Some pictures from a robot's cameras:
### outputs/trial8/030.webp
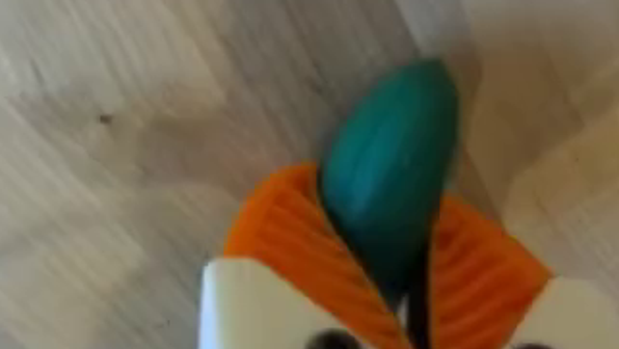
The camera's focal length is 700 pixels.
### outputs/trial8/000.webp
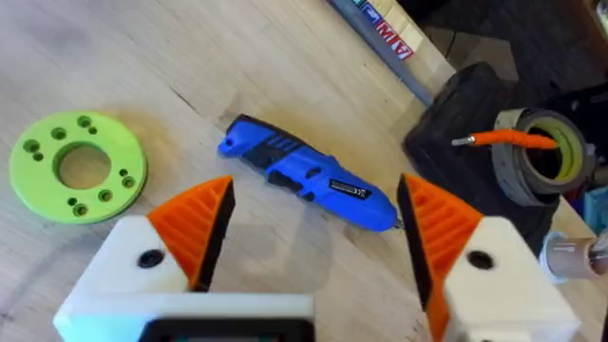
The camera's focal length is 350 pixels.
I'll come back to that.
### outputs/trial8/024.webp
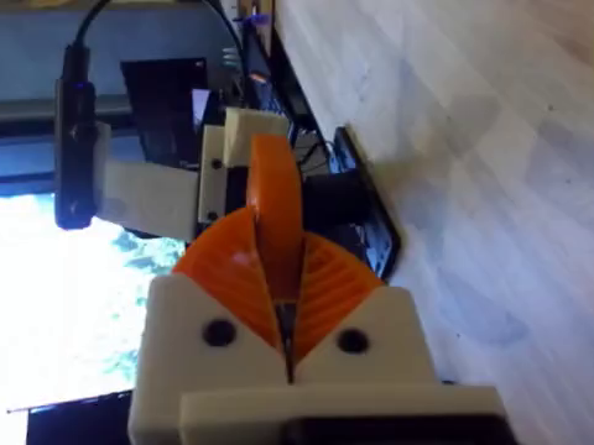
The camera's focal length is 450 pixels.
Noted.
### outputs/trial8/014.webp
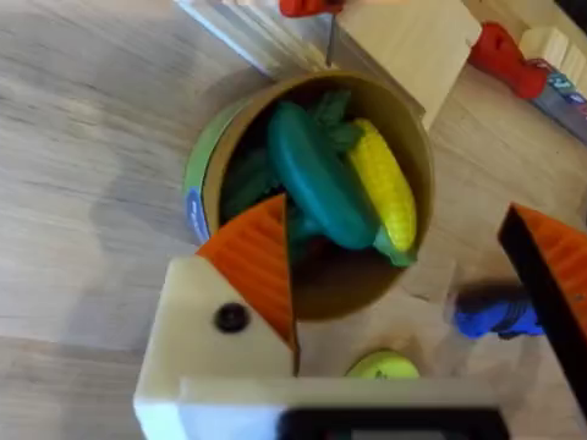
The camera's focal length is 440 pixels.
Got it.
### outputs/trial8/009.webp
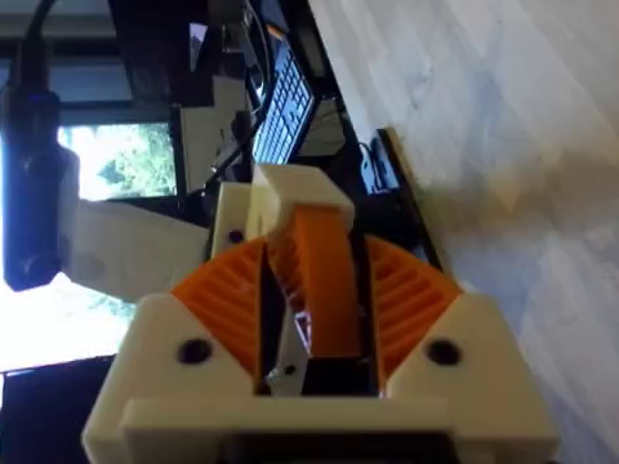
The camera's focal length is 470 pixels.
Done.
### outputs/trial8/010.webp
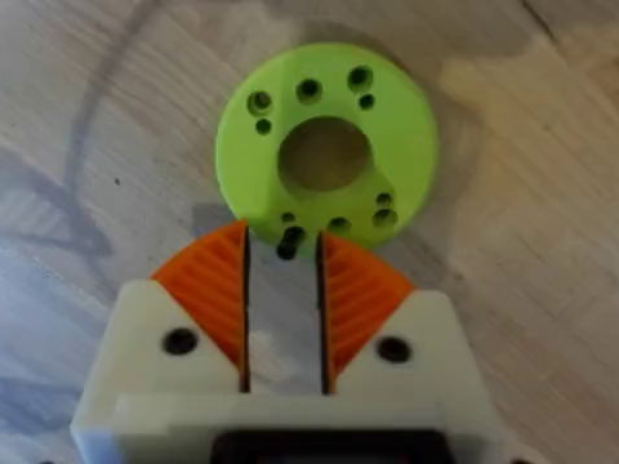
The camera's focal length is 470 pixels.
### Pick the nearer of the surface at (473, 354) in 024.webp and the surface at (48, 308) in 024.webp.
surface at (473, 354) in 024.webp

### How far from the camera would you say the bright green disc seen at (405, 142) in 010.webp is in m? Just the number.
0.184

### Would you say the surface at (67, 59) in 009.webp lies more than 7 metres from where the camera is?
nope

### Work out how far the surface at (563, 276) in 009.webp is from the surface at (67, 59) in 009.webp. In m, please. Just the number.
3.567

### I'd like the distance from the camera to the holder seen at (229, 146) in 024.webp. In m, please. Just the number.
0.319

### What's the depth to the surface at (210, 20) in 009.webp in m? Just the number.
1.840

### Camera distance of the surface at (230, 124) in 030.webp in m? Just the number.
0.185

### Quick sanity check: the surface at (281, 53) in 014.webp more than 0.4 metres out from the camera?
nope

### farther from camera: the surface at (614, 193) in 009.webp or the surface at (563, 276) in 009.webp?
surface at (563, 276) in 009.webp

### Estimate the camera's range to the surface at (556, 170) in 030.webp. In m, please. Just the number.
0.217

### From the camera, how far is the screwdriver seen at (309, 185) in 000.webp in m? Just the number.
0.334

